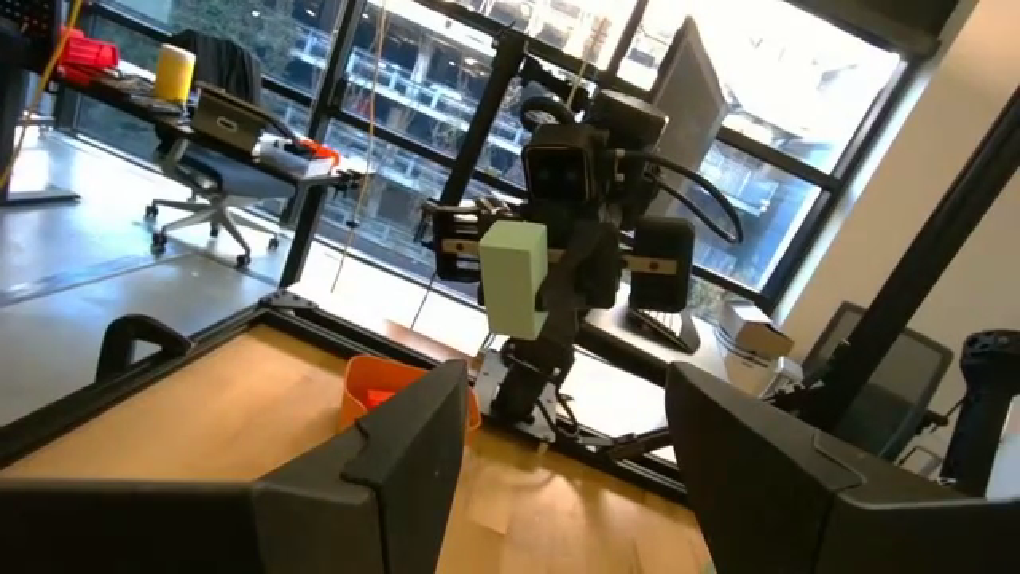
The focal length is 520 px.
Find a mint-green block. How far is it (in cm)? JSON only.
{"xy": [512, 246], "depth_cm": 28.9}
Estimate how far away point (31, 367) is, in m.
1.546
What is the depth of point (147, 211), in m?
2.815
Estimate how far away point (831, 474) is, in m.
0.060
